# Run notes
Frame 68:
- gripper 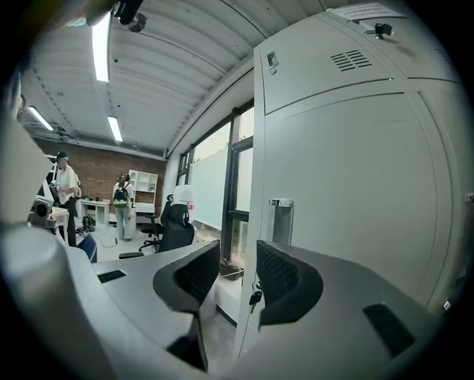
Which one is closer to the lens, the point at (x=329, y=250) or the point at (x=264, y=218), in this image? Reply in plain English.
The point at (x=329, y=250) is nearer.
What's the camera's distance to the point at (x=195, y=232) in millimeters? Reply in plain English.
Roughly 778 mm from the viewpoint.
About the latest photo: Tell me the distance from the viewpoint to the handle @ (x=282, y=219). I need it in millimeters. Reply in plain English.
I'd say 163 mm.
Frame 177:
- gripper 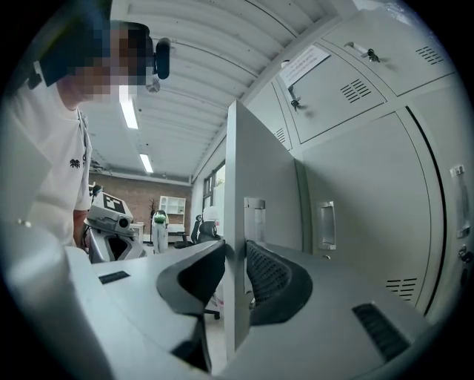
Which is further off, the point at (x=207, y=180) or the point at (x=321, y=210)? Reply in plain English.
The point at (x=207, y=180) is farther.
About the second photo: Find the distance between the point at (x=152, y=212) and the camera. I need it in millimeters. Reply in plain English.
Estimated at 3658 mm.
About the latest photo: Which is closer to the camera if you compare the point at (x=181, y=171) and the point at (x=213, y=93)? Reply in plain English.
Should be the point at (x=213, y=93).
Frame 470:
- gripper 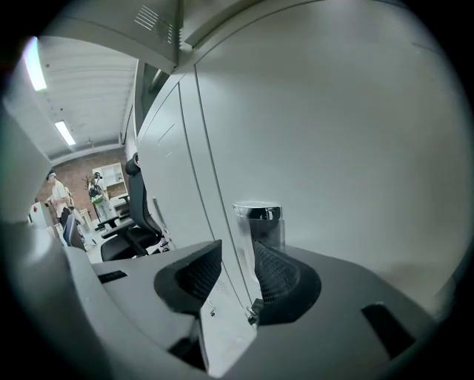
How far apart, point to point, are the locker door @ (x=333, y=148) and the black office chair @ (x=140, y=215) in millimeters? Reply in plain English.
Around 1116 mm, point to point.
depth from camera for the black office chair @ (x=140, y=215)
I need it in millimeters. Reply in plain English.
About 745 mm.
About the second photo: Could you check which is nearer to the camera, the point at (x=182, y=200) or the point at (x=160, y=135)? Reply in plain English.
I'd say the point at (x=160, y=135).
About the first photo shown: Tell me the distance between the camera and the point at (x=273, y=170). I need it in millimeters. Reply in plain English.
186 mm or so.
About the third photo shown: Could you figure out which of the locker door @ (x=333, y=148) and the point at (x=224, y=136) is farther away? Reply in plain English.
The point at (x=224, y=136), by depth.
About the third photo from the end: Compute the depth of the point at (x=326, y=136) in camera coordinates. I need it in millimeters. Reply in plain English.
Looks like 124 mm.
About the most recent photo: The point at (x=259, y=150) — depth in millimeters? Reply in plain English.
71 mm.
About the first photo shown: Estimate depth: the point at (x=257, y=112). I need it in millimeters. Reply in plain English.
Roughly 230 mm.
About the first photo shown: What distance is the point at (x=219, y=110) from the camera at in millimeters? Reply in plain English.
About 1649 mm.
